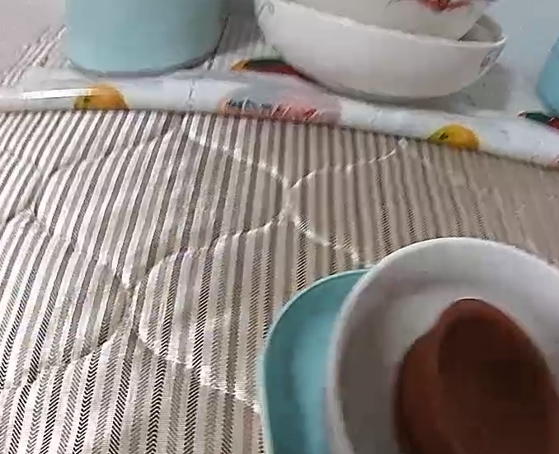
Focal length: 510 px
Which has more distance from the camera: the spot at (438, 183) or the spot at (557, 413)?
the spot at (438, 183)
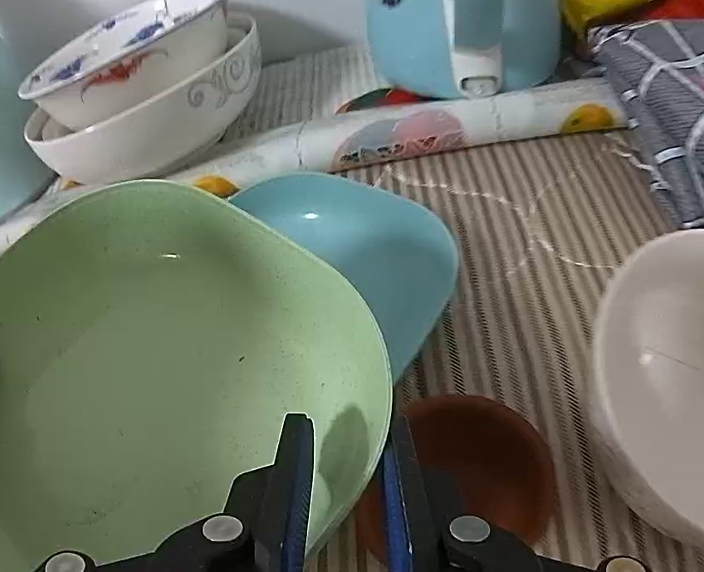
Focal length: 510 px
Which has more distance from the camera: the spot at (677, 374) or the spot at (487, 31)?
the spot at (487, 31)
